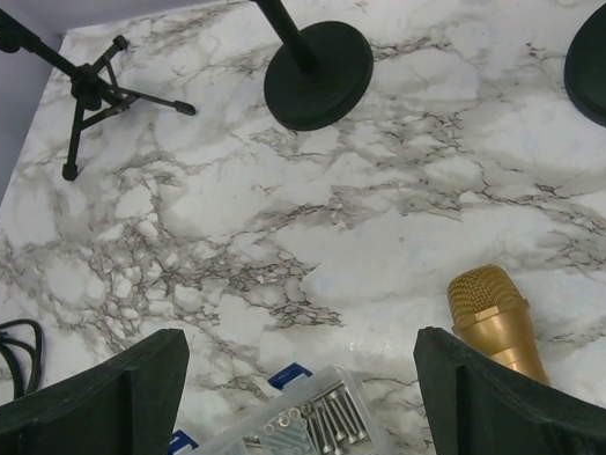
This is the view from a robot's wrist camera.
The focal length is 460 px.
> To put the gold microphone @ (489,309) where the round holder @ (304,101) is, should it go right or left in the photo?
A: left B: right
A
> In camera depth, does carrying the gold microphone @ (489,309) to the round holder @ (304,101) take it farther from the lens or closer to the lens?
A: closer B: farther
B
